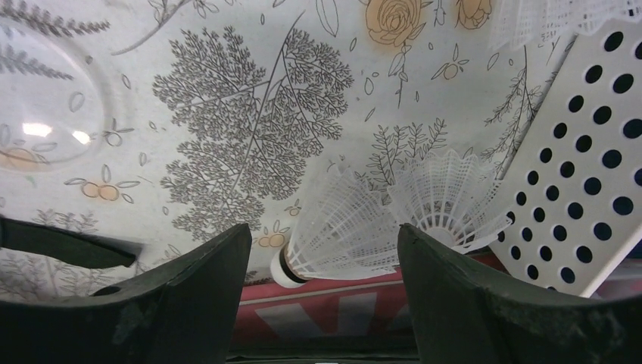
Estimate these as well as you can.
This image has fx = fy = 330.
Estimate how far from the lens the surface at (407, 79) is. Use inches.
6.5 inches
How far does the surface at (447, 227) lie from the point of view of this shot? Use inches.
9.0 inches
distance from the surface at (27, 164) to the surface at (20, 147)? Use inches.
0.4 inches
How far away does the surface at (20, 147) sit from the point where this was shot? Use inches.
5.8 inches
